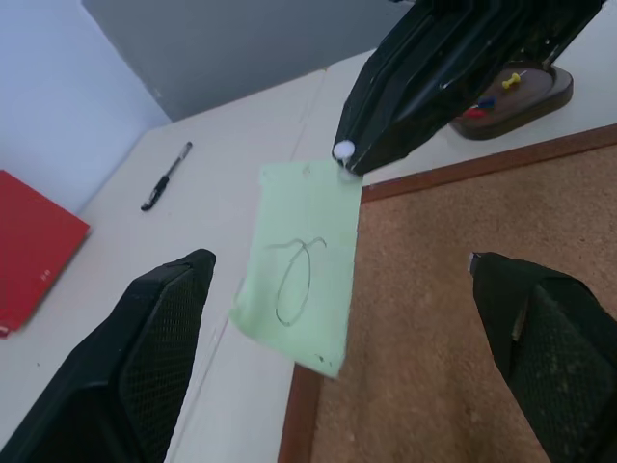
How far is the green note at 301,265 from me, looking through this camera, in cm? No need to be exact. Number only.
14
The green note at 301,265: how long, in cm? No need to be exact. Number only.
7
